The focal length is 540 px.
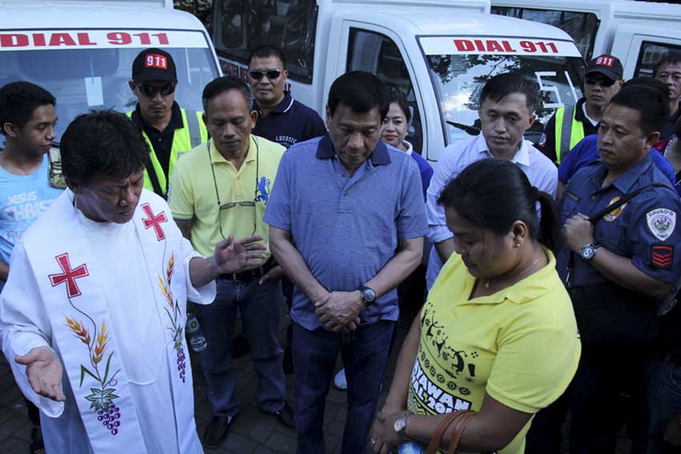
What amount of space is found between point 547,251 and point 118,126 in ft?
4.45

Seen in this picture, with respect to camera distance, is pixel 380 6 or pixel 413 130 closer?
pixel 413 130

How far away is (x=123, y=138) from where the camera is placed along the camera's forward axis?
1.66 meters

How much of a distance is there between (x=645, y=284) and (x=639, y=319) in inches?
8.0

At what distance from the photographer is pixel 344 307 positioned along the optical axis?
2.22m

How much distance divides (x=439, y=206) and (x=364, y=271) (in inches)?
26.8

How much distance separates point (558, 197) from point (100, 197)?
7.25 ft

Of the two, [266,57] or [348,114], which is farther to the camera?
[266,57]

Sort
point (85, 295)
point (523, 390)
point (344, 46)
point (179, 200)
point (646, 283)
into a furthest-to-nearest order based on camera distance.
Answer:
point (344, 46)
point (179, 200)
point (646, 283)
point (85, 295)
point (523, 390)

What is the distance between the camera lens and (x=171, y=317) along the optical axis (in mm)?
1927

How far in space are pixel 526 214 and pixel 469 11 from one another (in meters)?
4.79

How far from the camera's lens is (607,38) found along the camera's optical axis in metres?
5.97

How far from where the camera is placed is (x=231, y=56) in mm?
6496

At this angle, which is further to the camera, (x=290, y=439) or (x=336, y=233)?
(x=290, y=439)

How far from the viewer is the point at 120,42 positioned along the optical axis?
3.71m

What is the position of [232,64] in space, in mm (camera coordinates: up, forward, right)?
(1890, 6320, -1252)

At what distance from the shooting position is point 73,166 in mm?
1625

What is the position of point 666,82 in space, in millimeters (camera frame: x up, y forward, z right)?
(1149, 4309, 2587)

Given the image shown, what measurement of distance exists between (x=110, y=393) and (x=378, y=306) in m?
1.12

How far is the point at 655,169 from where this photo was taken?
2.22 meters

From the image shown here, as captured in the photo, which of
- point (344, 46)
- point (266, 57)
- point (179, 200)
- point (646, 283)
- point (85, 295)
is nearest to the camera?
point (85, 295)

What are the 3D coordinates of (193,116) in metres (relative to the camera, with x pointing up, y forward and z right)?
(0.70, 3.45, -0.93)

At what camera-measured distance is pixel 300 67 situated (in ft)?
17.2
